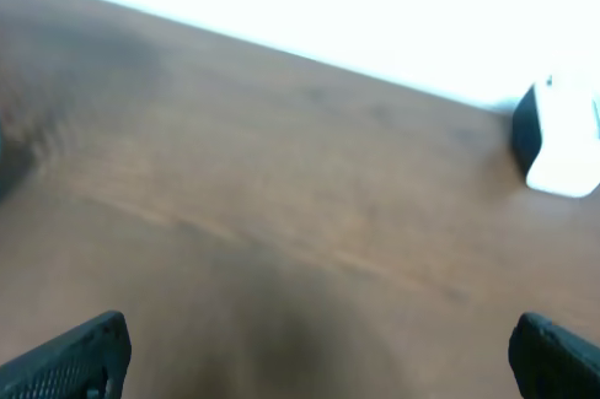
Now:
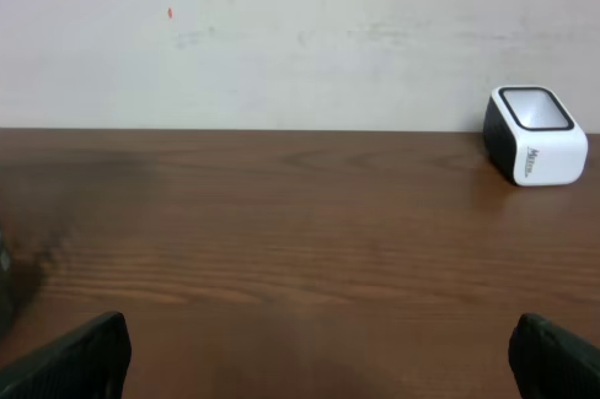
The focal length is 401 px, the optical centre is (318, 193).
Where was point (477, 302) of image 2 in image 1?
[456, 297]
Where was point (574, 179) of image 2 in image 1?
[585, 195]
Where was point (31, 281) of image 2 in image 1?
[19, 164]
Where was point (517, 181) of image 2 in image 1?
[528, 182]
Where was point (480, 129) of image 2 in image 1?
[510, 113]
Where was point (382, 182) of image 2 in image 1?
[397, 144]
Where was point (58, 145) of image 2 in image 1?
[64, 9]
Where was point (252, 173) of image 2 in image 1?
[267, 99]
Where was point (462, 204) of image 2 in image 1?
[470, 190]
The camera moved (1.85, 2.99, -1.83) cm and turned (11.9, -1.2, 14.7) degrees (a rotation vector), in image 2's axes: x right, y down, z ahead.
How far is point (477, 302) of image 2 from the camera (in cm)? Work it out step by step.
In image 1: (456, 297)
Lens distortion: small
Without the rotation = (456, 297) rotated by (-11.9, 1.2, -14.7) degrees = (510, 348)
Shift in y = 348 - 302 = 46 px
Pixels from centre = 348 - 193 = 155 px
Depth = (focal length * move down - pixels from centre * move ahead) / shift = (401 * 2.99 - 155 * (-1.83)) / 46 = (1198.99 - (-283.65)) / 46 = 1482.64 / 46 = 32.2 cm
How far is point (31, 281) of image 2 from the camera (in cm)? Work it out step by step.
In image 1: (19, 164)
Lens distortion: small
Without the rotation = (19, 164) rotated by (-11.9, 1.2, -14.7) degrees = (37, 324)
Shift in y = 324 - 281 = 43 px
Pixels from centre = 324 - 193 = 131 px
Depth = (focal length * move down - pixels from centre * move ahead) / shift = (401 * 2.99 - 131 * (-1.83)) / 43 = (1198.99 - (-239.73)) / 43 = 1438.72 / 43 = 33.5 cm
